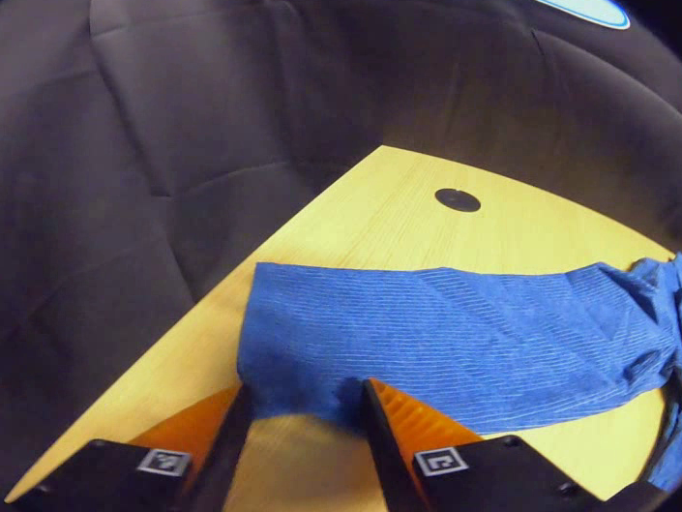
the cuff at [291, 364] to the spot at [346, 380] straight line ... 0.032 m.
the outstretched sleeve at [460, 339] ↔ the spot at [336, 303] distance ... 0.085 m.
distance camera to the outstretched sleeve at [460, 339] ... 0.179 m.
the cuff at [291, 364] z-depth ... 0.159 m.
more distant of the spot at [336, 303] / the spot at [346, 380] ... The spot at [336, 303].
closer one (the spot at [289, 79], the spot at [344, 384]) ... The spot at [344, 384].
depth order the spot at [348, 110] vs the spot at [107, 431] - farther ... The spot at [348, 110].
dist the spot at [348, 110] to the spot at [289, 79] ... 0.096 m.
